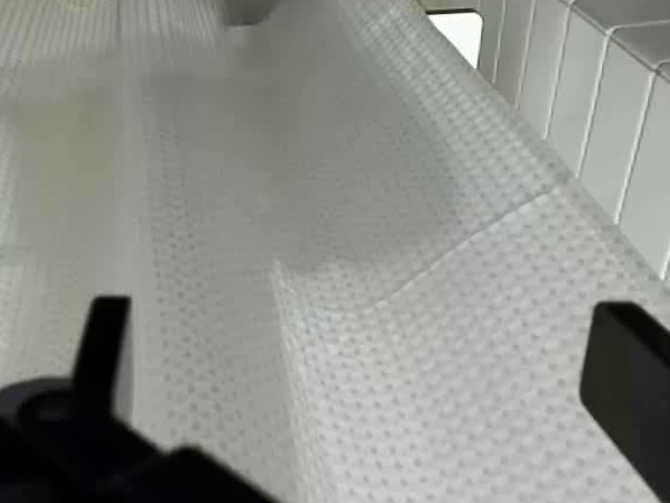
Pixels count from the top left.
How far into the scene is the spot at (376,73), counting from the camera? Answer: Around 56.7 centimetres.
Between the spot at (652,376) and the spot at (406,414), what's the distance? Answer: Around 22.4 centimetres.
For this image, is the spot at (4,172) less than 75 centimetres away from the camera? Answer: Yes.
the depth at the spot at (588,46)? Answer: Around 71.5 centimetres.
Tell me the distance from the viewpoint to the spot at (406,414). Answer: Around 36.5 centimetres.
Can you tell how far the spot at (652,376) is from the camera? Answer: Around 14.7 centimetres.
